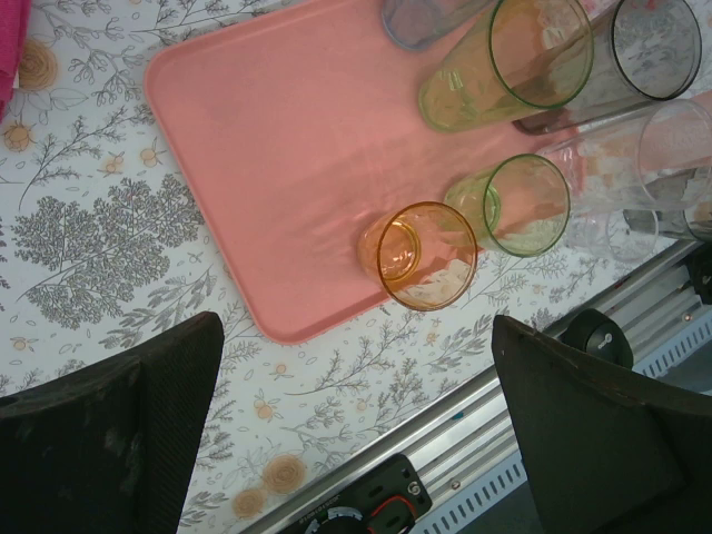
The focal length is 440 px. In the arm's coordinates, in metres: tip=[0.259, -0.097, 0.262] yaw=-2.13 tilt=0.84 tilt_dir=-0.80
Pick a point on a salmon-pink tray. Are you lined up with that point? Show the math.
Salmon-pink tray: pixel (278, 145)
Where the gripper would land if lowered straight down: (285, 273)
Offset right in the image ~ -0.005 m
Offset up in the image ~ 0.114 m
Image right, in the arm's axes = (cos(yaw), sin(yaw)) = (cos(-2.13), sin(-2.13)) = (-0.531, -0.848)
Image up, in the arm's axes = (-sin(yaw), cos(yaw)) = (0.848, -0.531)
Move = offset right * image right + offset up * image up = -0.005 * (-0.531, -0.848) + 0.114 * (0.848, -0.531) = (0.099, -0.056) m
Target = tip + move = (0.259, -0.097) + (0.099, -0.056) = (0.358, -0.153) m
Length of the move = sqrt(0.099**2 + (-0.056)**2) = 0.114 m
Lined up (within 0.02 m)? 0.114 >= 0.02, so no
